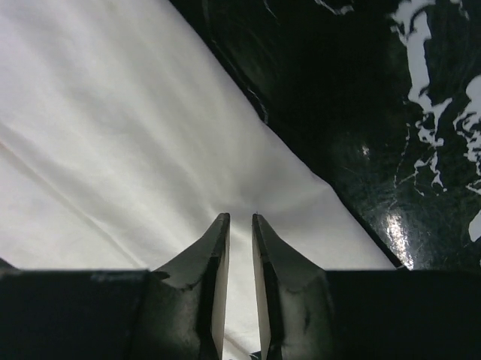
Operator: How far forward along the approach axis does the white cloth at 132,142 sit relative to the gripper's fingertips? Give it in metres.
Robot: 0.028 metres
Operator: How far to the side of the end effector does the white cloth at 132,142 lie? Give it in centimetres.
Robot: left by 5.3 centimetres
